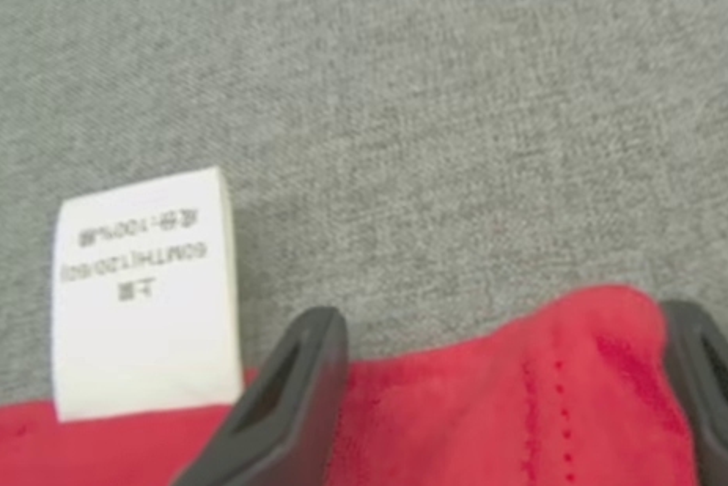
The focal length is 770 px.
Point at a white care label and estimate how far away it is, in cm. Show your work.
Pixel: (145, 302)
Edge pixels: (133, 185), (149, 409)
Size in pixels = sqrt((149 - 133)^2 + (409 - 185)^2) = 225 px
Real size: about 3.2 cm
Depth = focal length * real size / size in pixels = 770 * 3.2 / 225 = 11.0 cm
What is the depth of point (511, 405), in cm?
9.3
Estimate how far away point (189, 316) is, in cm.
10.5
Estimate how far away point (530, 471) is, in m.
0.089
